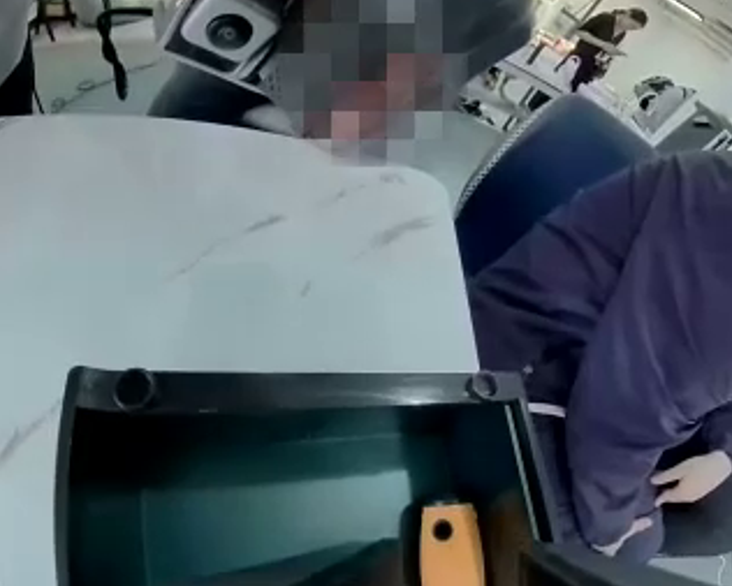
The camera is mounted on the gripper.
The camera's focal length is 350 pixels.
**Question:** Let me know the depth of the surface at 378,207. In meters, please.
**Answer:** 0.276

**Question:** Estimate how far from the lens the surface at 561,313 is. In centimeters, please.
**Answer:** 37.4

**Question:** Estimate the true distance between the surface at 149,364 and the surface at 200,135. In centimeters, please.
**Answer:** 18.8

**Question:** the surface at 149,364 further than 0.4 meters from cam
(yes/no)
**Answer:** no

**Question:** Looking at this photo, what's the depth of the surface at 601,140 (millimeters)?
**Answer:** 482

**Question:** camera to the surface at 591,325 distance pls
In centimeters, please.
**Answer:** 34.7

